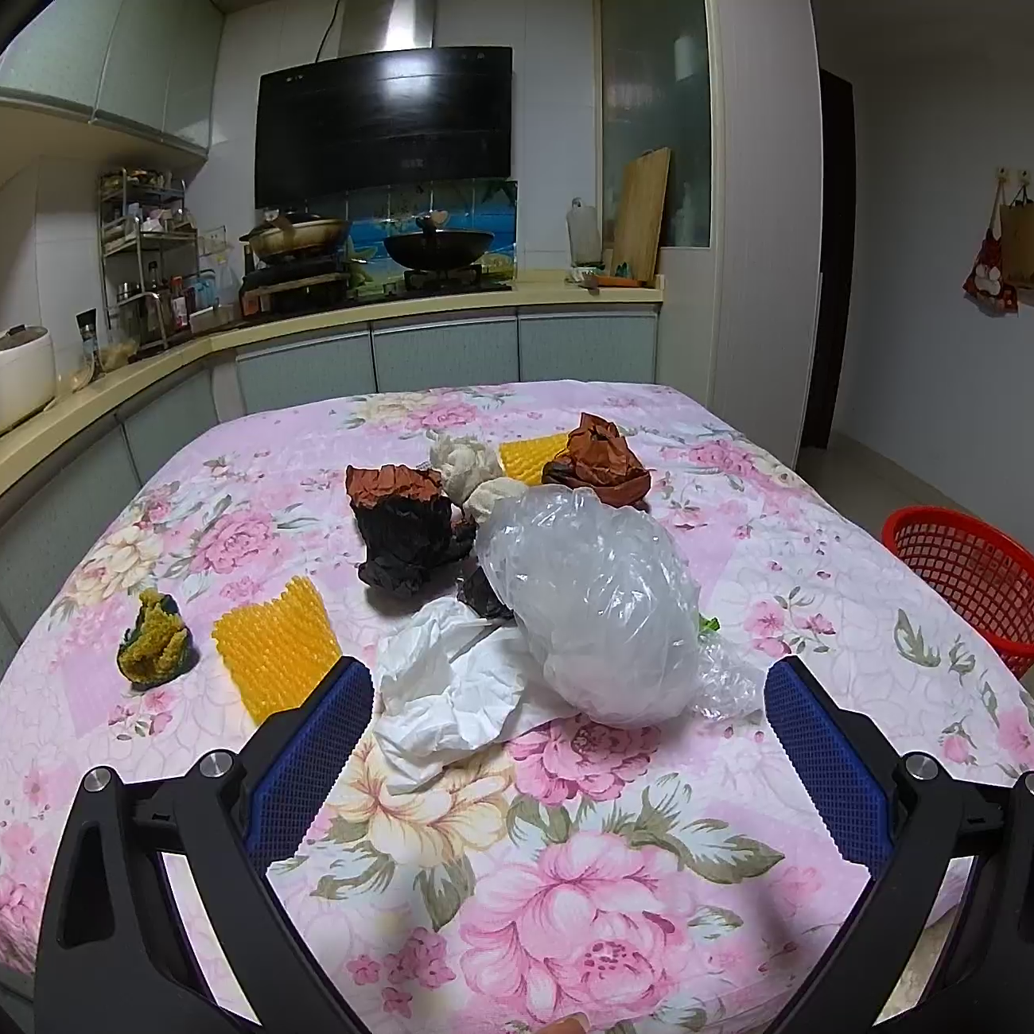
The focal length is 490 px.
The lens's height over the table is 0.17 meters.
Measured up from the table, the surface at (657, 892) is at 0.00 meters.
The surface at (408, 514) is 0.05 meters above the table.
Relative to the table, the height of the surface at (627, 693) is 0.04 meters.
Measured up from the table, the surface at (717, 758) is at 0.00 meters.
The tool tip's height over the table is 0.07 meters.
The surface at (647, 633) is 0.06 meters above the table.
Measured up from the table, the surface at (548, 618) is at 0.06 meters.
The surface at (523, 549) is 0.08 meters above the table.
